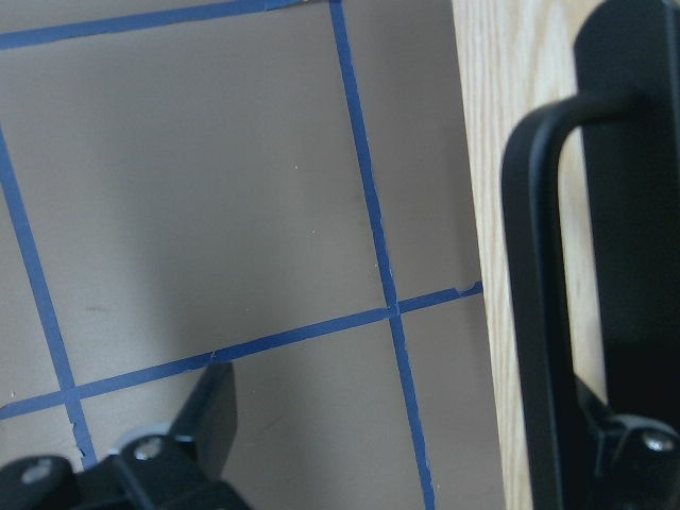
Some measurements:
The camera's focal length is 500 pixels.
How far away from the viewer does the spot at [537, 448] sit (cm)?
12cm
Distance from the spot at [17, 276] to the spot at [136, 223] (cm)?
8cm
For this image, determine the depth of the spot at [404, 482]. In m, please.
0.40m
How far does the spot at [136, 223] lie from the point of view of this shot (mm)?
343mm
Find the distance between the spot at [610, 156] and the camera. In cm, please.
13cm
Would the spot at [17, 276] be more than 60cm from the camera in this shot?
No
